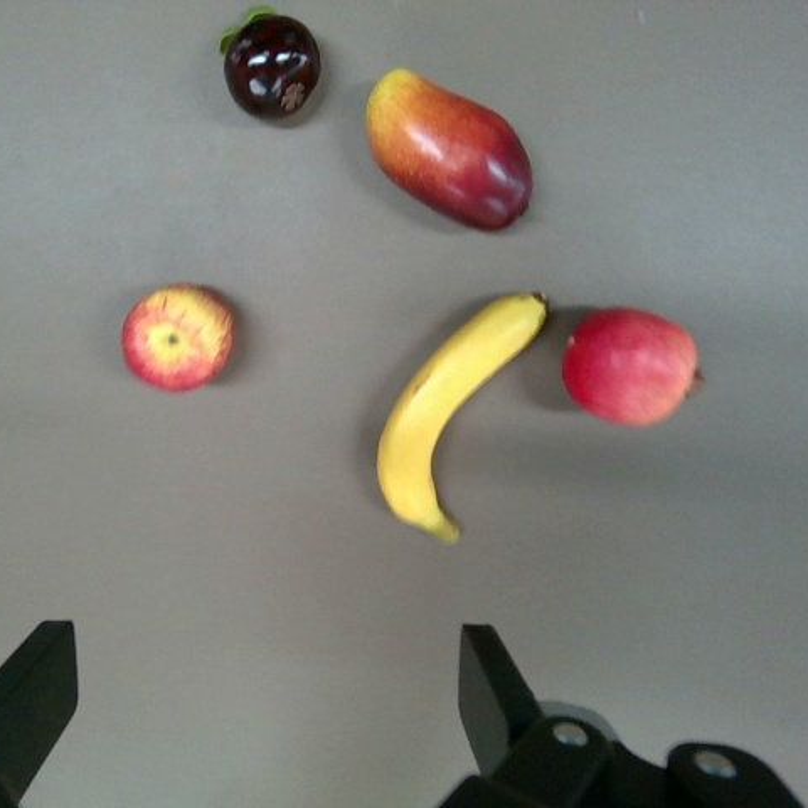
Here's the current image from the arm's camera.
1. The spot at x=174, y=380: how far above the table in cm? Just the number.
6.1
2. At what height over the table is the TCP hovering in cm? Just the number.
33.3
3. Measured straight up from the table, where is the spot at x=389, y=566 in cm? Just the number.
0.0
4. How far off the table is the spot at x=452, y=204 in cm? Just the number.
4.2
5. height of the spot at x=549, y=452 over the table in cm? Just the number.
0.0
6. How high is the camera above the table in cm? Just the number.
47.6
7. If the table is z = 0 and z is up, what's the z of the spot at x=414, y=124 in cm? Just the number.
5.0
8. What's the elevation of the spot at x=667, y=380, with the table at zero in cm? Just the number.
6.9
